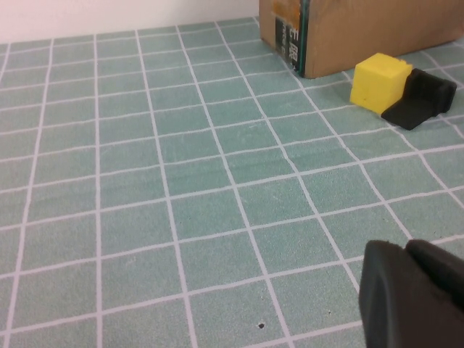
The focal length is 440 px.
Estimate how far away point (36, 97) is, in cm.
46.1
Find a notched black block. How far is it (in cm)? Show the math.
Position in the image: (420, 98)
Endpoints: (403, 128), (439, 77)
Span in the image = √((439 - 403)² + (128 - 77)²) = 62 px
Physical span ≈ 5.1 cm
Depth = focal length · physical span / span in the image = 440 · 5.1 / 62 = 36.2 cm
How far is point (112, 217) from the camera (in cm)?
31.4
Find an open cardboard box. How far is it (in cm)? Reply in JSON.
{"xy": [362, 32], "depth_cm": 44.3}
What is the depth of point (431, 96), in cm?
37.6
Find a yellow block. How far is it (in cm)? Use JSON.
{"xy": [378, 81], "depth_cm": 38.1}
